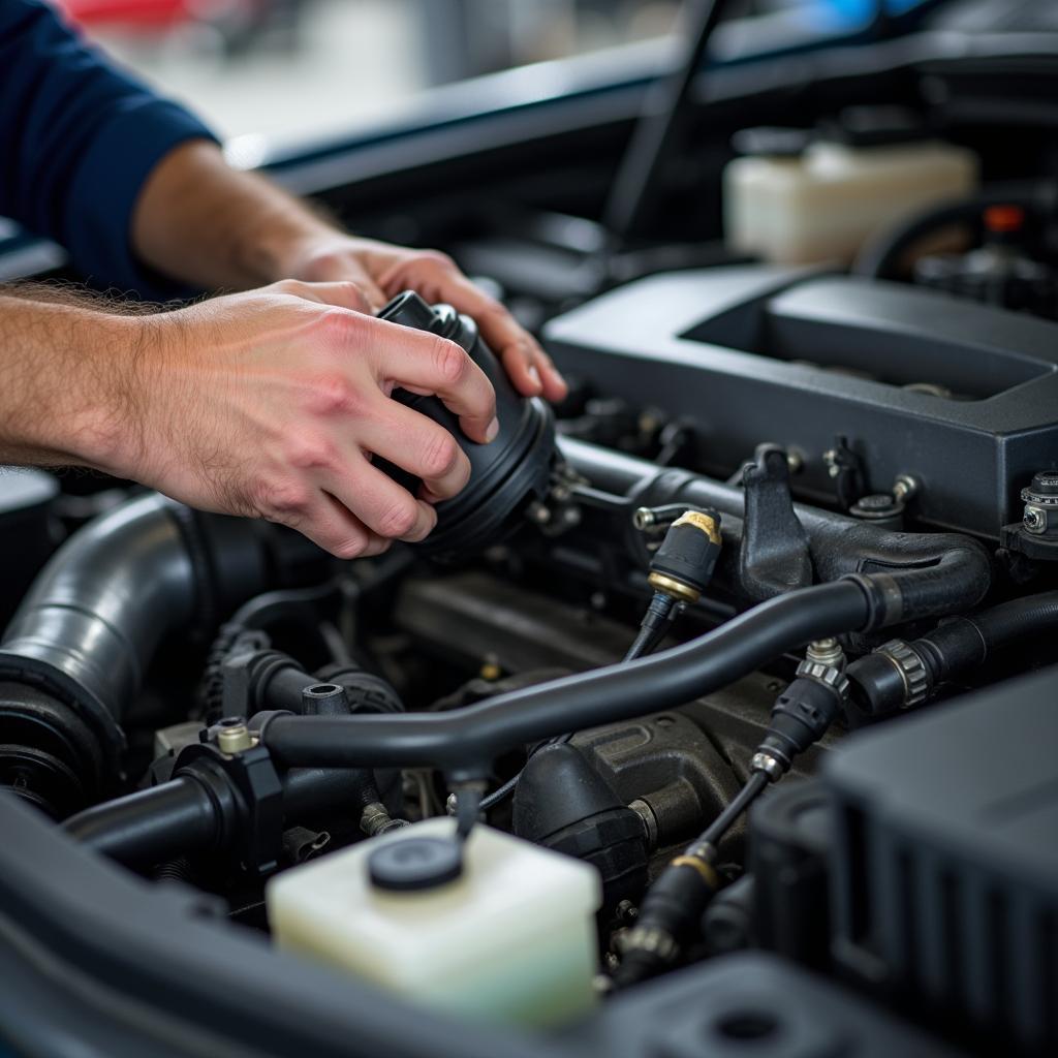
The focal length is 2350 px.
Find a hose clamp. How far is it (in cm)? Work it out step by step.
Pixel: (908, 670)
Edge pixels: (891, 640), (924, 701)
Size in the image = sqrt((924 - 891)^2 + (701 - 640)^2) = 69 px
Actual size ≈ 3.6 cm
Distance = focal length * actual size / size in the image = 2350 * 3.6 / 69 = 122.6 cm
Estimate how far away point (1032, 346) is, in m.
1.45
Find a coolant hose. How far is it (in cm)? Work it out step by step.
Pixel: (620, 680)
Edge pixels: (276, 759), (985, 580)
Size in the image = sqrt((985 - 276)^2 + (759 - 580)^2) = 731 px
Actual size ≈ 35.6 cm
Distance = focal length * actual size / size in the image = 2350 * 35.6 / 731 = 114.4 cm
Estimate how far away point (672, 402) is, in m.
1.58
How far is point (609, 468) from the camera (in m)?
1.49
